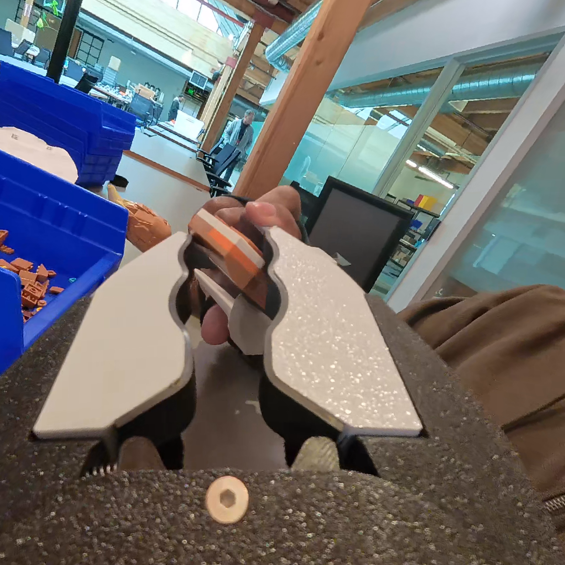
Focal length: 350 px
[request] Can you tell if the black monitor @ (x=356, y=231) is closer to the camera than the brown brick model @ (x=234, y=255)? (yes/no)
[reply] No.
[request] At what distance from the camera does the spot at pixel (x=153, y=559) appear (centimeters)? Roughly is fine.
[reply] 4 centimeters.
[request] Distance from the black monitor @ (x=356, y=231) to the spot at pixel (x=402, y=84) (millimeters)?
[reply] Approximately 4050 millimeters.
